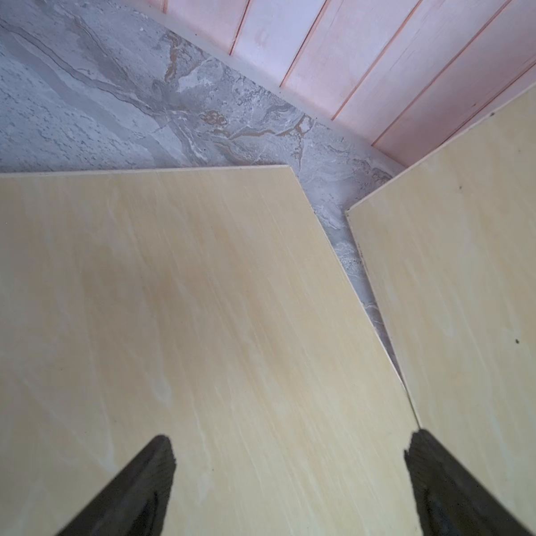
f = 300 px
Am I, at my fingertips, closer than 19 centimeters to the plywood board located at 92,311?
yes
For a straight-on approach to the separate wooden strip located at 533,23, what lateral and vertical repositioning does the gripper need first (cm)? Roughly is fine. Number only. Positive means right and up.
(+23, +16)
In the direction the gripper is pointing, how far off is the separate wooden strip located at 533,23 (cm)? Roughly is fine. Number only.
29
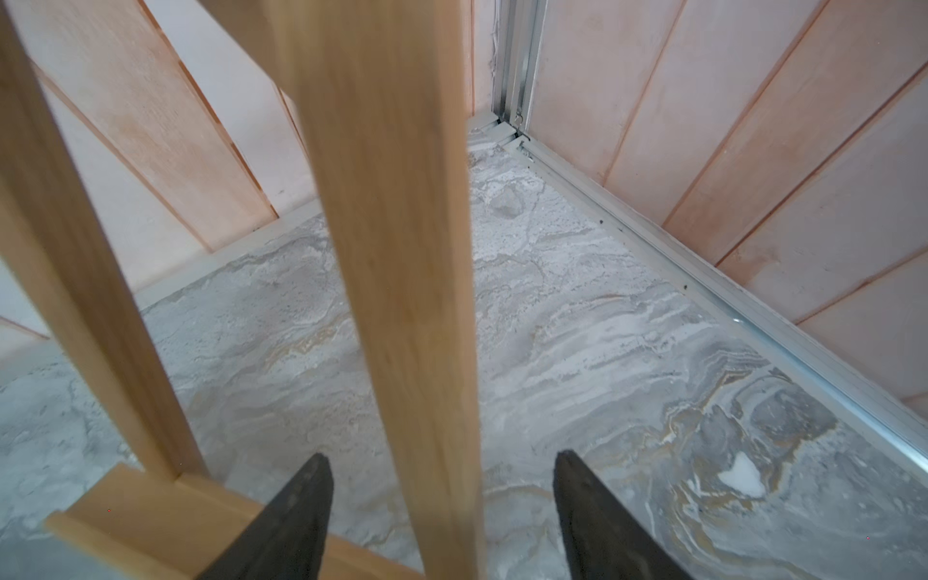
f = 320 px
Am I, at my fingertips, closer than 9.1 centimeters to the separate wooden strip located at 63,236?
no
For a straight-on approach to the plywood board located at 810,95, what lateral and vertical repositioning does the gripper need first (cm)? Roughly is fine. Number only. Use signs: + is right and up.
(+22, +10)
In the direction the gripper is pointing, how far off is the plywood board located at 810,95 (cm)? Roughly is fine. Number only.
17
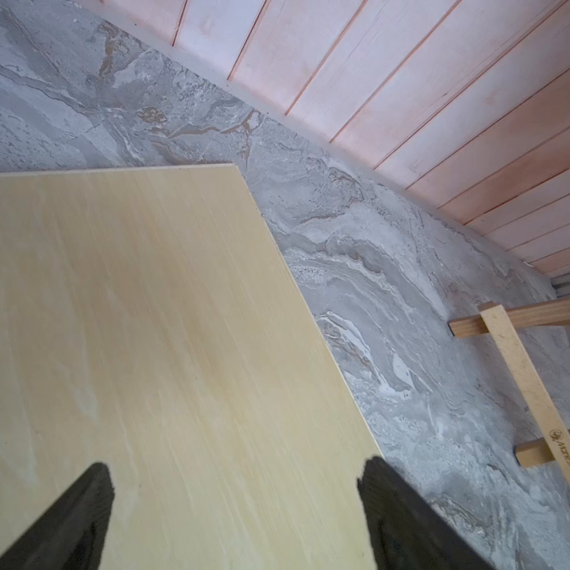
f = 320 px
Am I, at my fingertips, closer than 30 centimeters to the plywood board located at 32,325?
yes
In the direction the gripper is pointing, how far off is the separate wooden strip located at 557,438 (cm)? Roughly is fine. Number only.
16
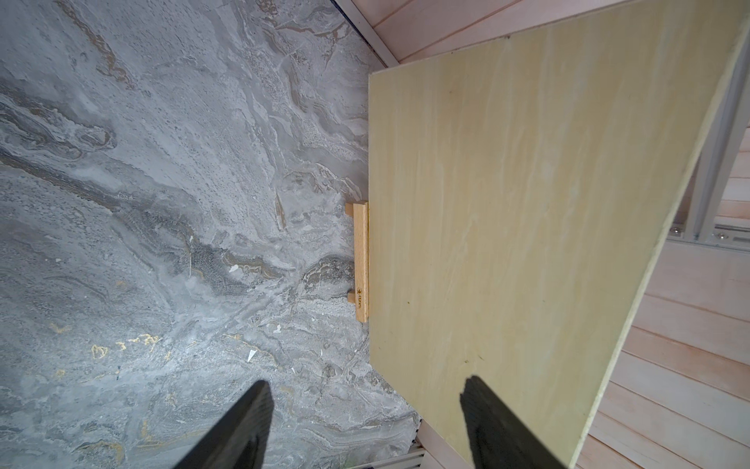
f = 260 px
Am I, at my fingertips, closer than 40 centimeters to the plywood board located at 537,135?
yes
